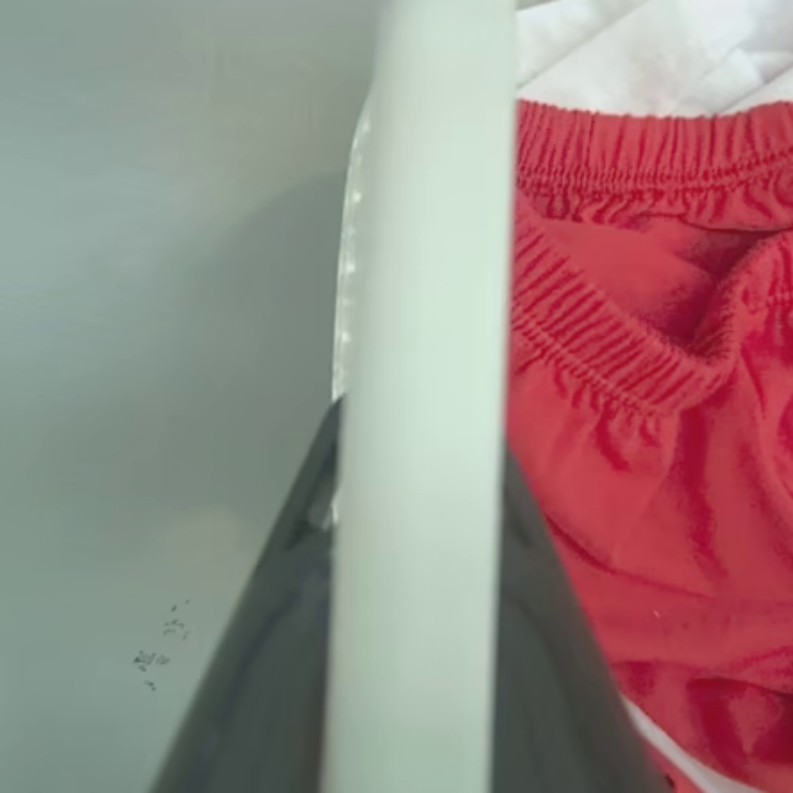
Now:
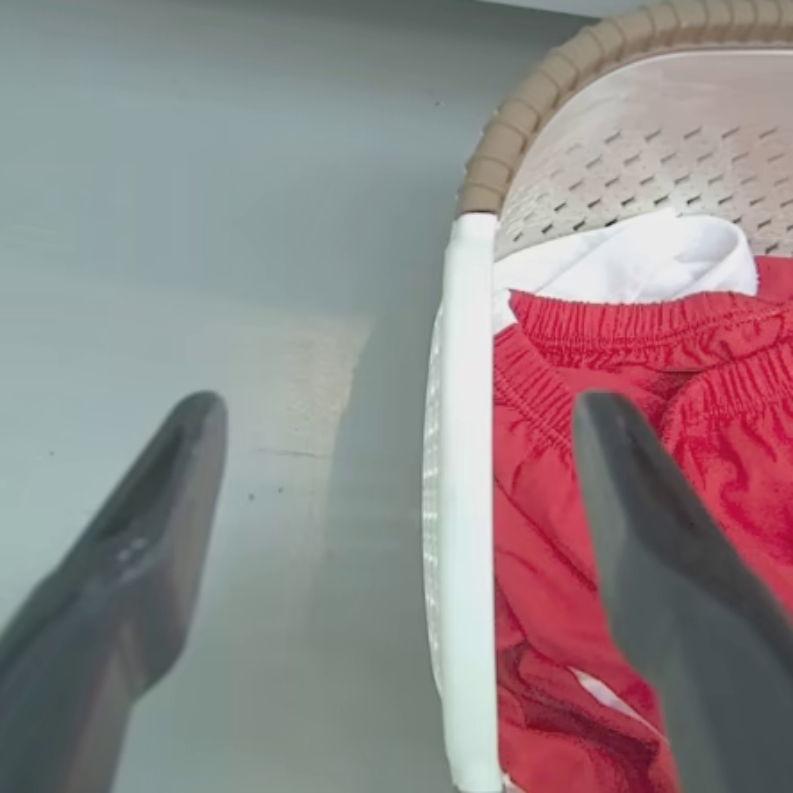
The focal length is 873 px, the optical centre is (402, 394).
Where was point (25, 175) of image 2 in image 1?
out of view
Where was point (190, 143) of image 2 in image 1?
out of view
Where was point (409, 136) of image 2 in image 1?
out of view
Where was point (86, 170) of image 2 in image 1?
out of view
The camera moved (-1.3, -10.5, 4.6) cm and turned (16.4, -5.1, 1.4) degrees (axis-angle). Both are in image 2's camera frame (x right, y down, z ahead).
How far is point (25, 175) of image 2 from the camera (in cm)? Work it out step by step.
Match in image 1: out of view, so can't triangulate
Depth: about 30.7 cm
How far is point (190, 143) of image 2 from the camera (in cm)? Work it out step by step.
Match in image 1: out of view, so can't triangulate
Depth: about 32.2 cm
